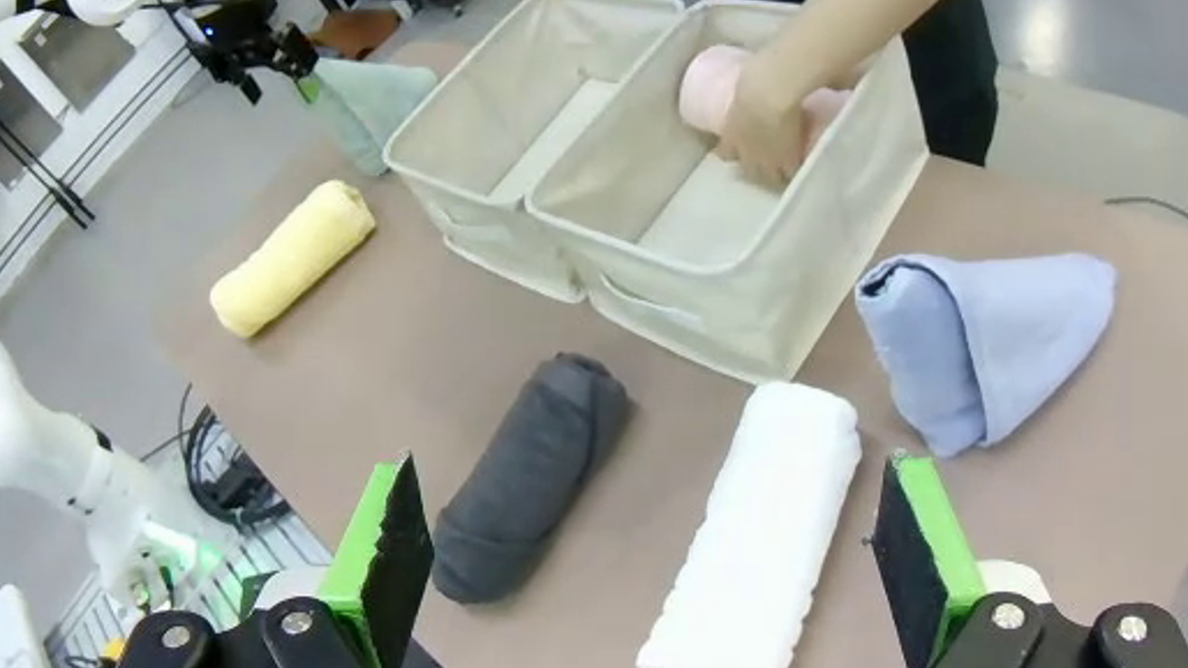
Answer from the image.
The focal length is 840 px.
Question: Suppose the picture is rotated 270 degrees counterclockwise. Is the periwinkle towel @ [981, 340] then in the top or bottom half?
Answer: Bottom.

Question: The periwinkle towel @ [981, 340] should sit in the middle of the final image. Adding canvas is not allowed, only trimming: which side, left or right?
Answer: Left.

